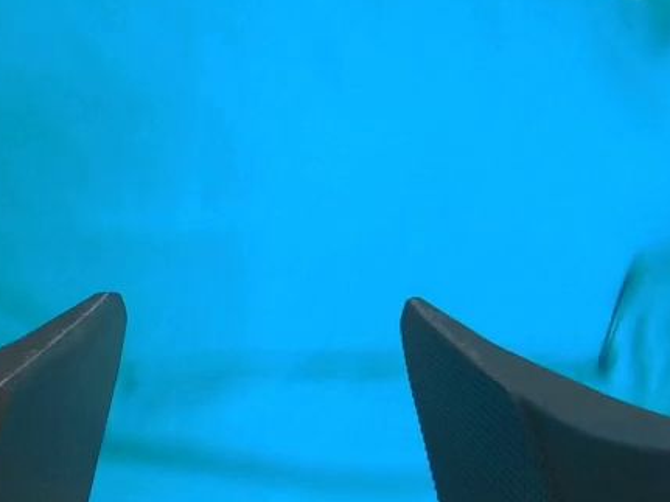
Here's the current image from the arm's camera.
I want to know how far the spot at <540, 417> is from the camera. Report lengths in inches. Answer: 3.2 in
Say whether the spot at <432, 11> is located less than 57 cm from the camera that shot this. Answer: yep
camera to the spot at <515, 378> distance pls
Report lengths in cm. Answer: 9.6 cm
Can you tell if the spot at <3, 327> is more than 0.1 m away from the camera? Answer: yep
